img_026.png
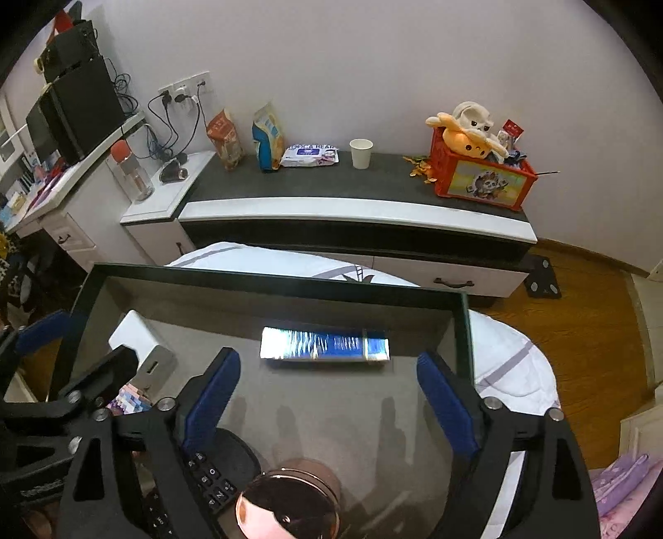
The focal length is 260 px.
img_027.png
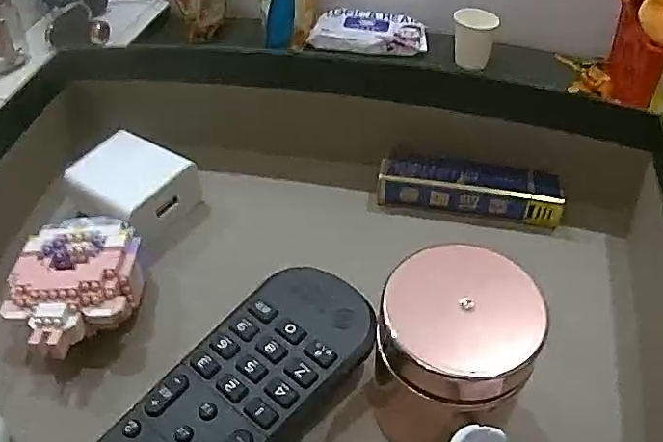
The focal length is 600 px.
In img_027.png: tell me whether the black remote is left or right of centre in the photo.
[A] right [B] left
[B] left
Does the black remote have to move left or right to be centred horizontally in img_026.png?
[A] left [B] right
[B] right
